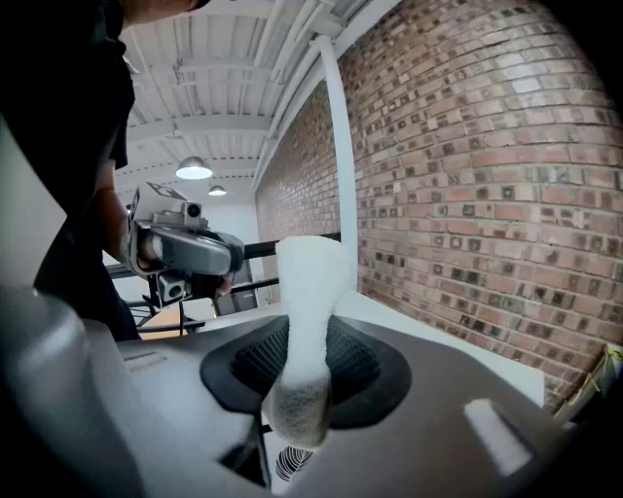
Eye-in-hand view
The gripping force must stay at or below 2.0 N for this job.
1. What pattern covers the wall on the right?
Brick
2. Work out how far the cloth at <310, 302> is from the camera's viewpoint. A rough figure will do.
Depth: 106 mm.
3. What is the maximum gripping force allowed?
2.0 N
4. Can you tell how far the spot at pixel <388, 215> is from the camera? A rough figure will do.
The spot at pixel <388, 215> sits about 673 mm away.
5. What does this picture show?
A soft, fuzzy item is in front of a gripper, while a person on the left holds a device in a large room with hanging lamps.
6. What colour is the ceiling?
The ceiling is white.
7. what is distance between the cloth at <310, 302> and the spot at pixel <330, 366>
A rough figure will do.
53 mm or so.
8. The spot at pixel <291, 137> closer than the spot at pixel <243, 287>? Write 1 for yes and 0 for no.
0
